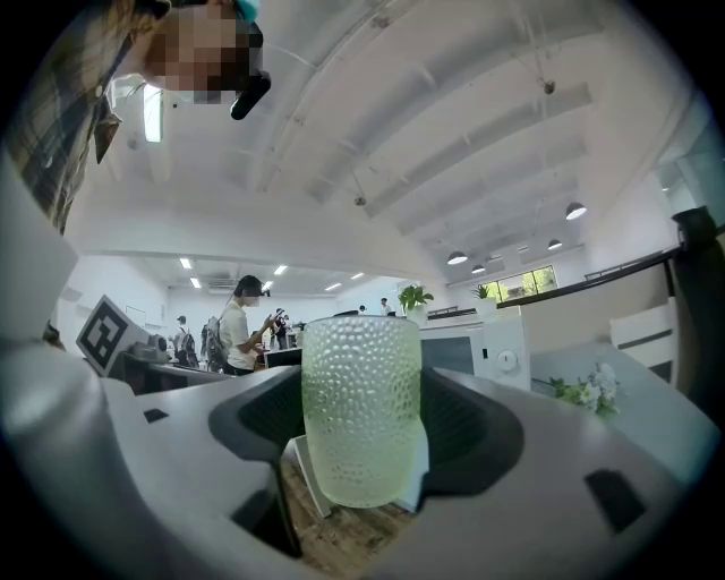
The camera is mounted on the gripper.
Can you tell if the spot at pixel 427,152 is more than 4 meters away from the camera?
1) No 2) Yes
1

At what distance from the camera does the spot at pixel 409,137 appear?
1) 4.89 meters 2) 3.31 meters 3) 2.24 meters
3

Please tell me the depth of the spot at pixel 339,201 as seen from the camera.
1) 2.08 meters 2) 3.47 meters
2

